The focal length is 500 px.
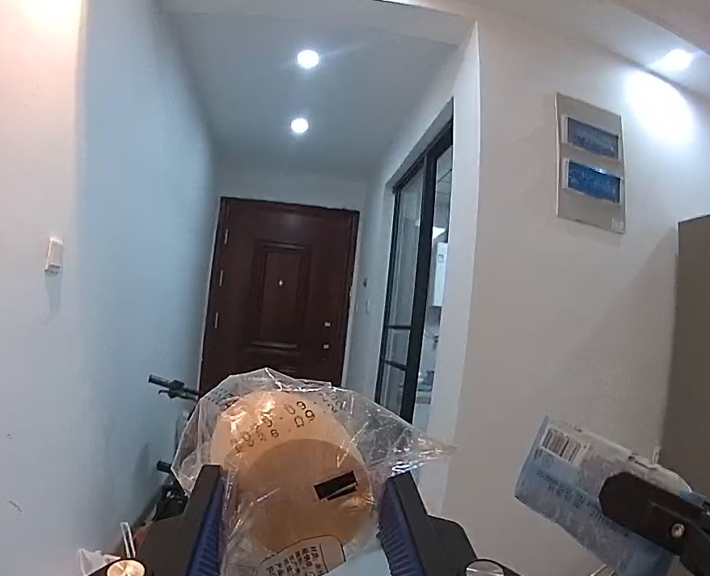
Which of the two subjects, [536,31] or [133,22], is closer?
[133,22]

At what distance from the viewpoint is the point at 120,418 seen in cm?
192.3

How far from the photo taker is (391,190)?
346.8 centimetres

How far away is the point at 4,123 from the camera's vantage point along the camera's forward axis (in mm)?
849

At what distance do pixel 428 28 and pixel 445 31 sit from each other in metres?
0.067

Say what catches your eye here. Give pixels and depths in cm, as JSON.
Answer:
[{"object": "bagged brown roll", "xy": [297, 491], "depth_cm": 11.3}]

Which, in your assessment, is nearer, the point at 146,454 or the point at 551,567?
the point at 551,567

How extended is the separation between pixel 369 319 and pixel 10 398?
2.808m

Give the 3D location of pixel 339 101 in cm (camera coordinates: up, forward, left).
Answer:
(109.0, 275.6, 7.3)

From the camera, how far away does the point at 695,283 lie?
1.651 metres

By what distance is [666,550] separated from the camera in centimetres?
12.8

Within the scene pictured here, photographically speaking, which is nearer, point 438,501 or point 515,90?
point 438,501

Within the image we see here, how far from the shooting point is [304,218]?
4.310 m

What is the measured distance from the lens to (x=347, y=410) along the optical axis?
13.3cm

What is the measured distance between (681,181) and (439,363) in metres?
1.368

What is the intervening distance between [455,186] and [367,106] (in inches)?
45.08

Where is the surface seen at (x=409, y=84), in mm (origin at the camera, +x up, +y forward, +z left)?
(1061, 2426, -298)

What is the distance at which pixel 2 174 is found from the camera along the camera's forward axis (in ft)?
2.900
